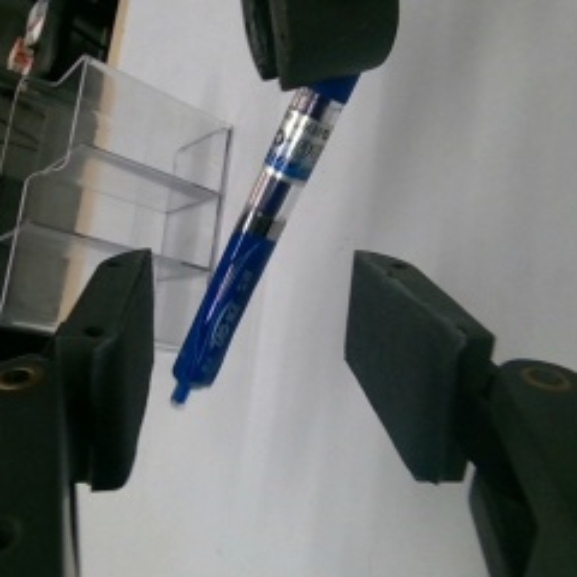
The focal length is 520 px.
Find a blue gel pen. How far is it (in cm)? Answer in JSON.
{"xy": [316, 104], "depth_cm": 11.6}
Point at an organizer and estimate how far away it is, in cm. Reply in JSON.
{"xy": [111, 179], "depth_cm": 23.9}
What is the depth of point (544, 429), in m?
0.056
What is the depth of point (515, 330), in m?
0.145
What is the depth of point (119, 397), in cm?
8.0
